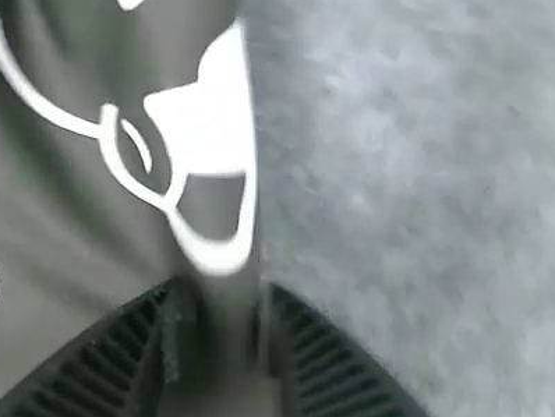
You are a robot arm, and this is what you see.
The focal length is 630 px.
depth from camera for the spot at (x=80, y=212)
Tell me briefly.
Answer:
Estimated at 5.5 in.
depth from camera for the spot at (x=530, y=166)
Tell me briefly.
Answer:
Estimated at 7.4 in.
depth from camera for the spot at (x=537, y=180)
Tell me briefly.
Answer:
Estimated at 7.5 in.
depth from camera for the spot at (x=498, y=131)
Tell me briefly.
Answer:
Estimated at 7.2 in.
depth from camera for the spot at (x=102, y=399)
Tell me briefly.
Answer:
Estimated at 3.7 in.
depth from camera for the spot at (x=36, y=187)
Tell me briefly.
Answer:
Estimated at 5.4 in.
